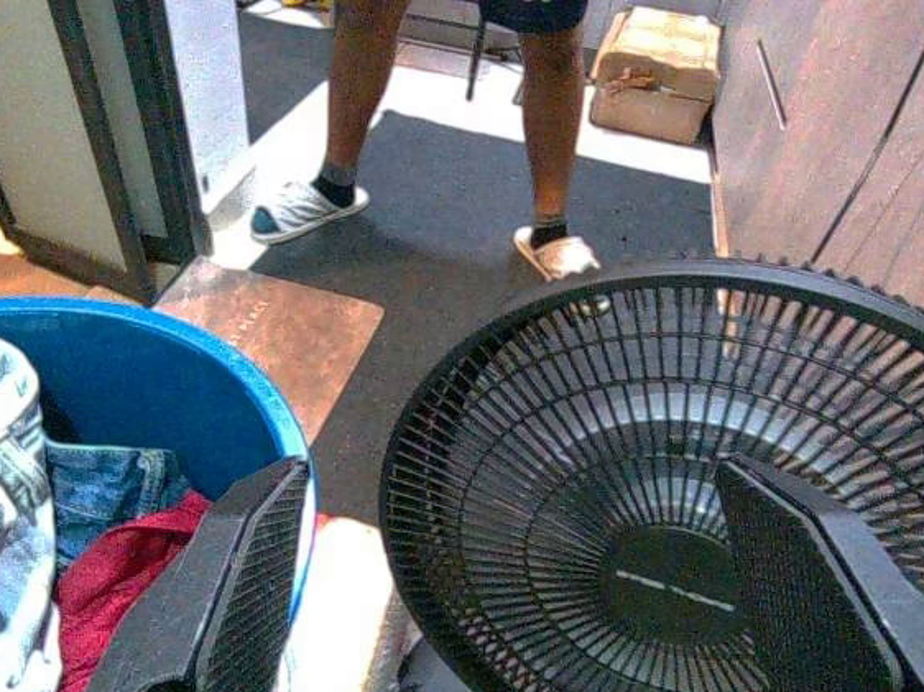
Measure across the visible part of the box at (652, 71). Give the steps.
Physical span ≈ 30.8 cm
Edges: (596, 61), (717, 84)
Apparent span = √((717 − 596)² + (84 − 61)²) = 123 px
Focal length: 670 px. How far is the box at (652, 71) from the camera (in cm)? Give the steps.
Distance from the camera = focal length × physical span / apparent span = 670 × 30.8 / 123 = 167.8 cm
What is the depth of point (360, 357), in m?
1.107
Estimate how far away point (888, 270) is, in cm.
72.7
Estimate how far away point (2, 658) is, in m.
0.336
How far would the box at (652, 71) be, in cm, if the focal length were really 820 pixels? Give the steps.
Distance from the camera = focal length × physical span / apparent span = 820 × 30.8 / 123 = 205.3 cm
